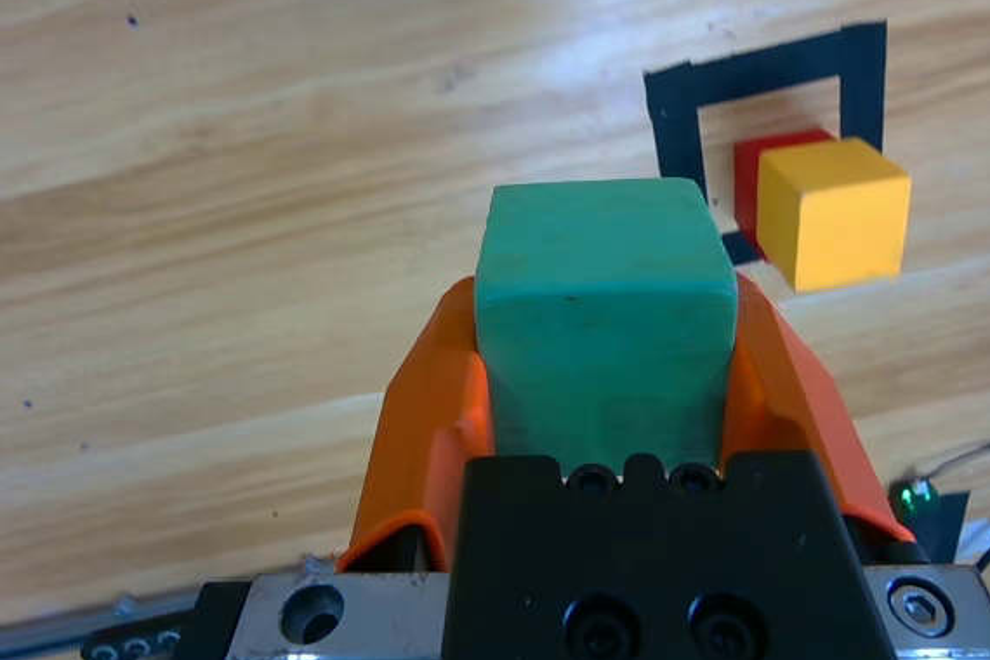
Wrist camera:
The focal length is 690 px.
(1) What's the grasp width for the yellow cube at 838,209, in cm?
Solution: 5.4
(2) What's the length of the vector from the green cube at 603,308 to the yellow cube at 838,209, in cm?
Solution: 15.2
